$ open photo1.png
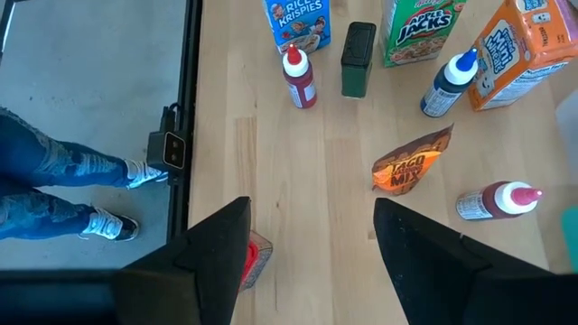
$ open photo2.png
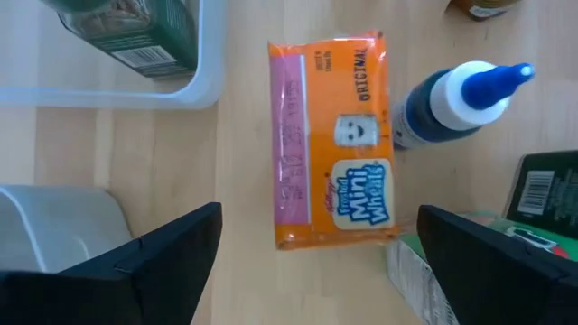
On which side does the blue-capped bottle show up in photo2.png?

right

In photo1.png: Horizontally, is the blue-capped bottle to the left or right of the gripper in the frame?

right

